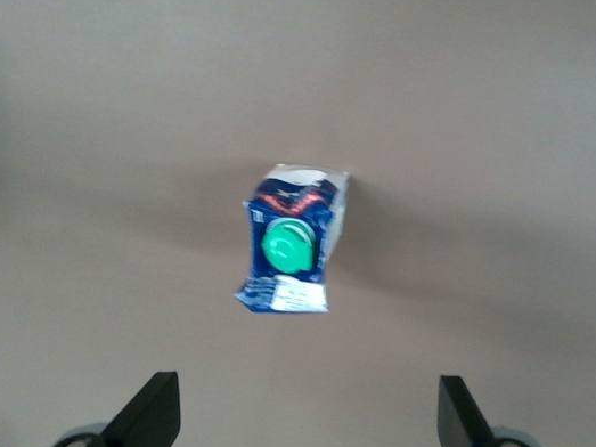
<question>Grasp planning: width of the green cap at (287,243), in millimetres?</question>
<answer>roughly 34 millimetres</answer>
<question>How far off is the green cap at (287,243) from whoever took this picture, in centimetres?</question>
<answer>roughly 28.1 centimetres</answer>
